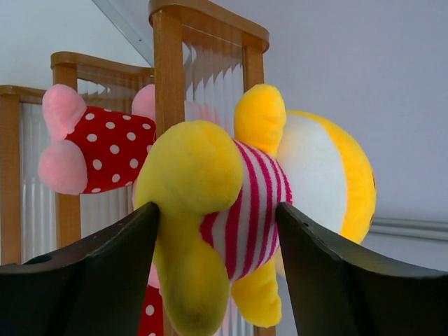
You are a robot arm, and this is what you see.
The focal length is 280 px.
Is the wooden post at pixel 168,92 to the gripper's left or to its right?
left
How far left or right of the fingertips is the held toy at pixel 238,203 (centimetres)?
1.0 centimetres right
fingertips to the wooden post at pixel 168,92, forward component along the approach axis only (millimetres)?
80 millimetres
